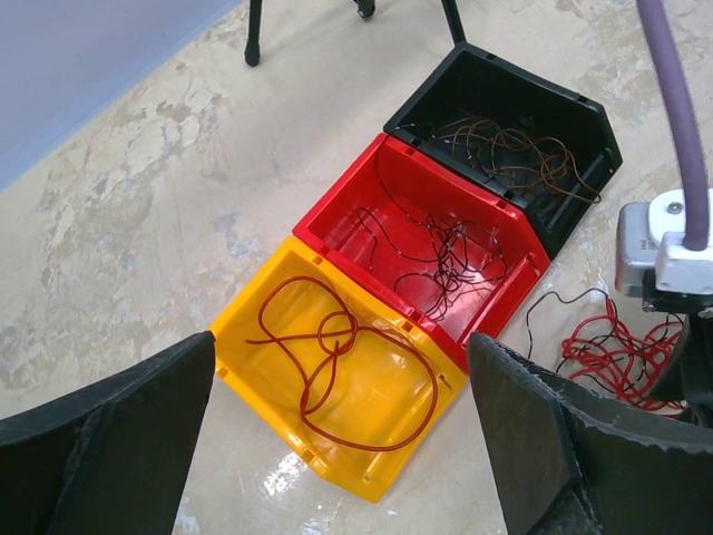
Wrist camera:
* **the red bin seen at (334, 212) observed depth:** 374 millimetres.
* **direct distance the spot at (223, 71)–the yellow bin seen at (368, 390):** 421 millimetres.
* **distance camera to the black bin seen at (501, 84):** 395 millimetres.
